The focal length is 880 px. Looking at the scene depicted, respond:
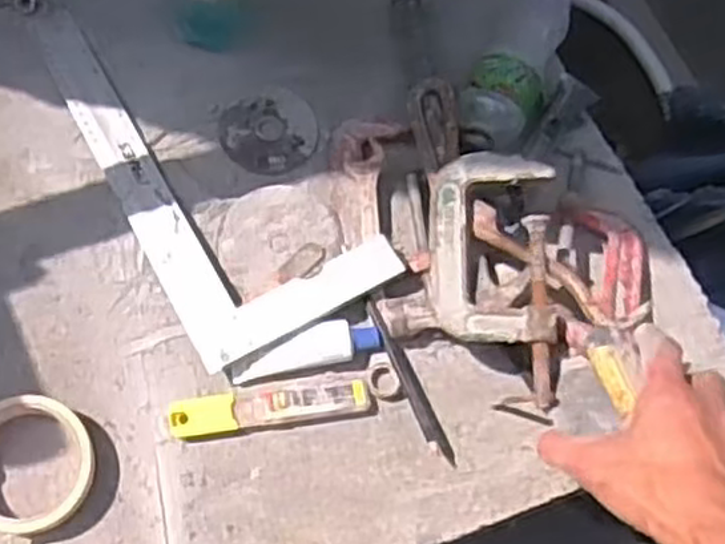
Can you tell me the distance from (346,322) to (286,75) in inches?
9.31

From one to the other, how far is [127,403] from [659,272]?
0.434 m

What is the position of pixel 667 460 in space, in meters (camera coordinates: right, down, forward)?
(0.169, 0.106, 0.535)

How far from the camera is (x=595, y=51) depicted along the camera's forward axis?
1.540m

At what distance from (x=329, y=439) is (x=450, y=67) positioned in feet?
1.124

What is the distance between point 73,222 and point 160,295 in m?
0.094

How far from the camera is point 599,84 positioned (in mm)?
1542

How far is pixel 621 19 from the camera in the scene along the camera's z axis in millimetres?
1489

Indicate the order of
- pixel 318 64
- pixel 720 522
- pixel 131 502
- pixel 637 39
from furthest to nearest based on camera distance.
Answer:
1. pixel 637 39
2. pixel 318 64
3. pixel 131 502
4. pixel 720 522

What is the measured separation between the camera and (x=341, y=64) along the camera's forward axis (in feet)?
2.556

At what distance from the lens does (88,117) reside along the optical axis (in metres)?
0.715

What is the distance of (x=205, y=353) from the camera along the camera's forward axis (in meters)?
0.649

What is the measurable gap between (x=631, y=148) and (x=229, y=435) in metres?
1.079

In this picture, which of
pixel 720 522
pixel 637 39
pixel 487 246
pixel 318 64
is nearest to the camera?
pixel 720 522

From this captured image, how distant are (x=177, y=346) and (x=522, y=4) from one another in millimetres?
420

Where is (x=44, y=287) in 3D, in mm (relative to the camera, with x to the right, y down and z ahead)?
(-249, 13, 668)

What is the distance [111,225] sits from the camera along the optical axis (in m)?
0.693

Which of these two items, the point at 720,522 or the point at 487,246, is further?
the point at 487,246

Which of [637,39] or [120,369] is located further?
[637,39]

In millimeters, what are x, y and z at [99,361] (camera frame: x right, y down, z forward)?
(-201, 68, 659)

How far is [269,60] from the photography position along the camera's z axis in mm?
767

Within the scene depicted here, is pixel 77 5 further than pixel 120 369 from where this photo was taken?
Yes

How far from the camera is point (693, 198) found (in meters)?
0.749
